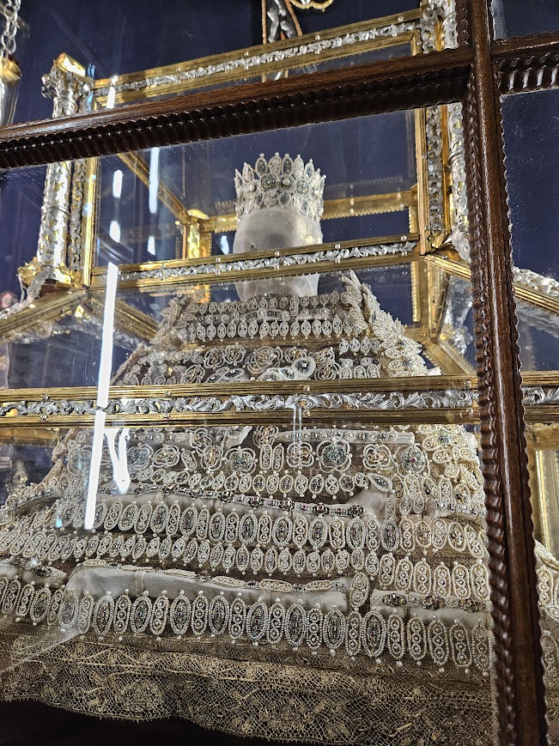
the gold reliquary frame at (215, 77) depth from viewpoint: 40.1 in
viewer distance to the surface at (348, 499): 20.9 in
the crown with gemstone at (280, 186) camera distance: 38.3 in
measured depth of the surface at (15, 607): 21.7 in
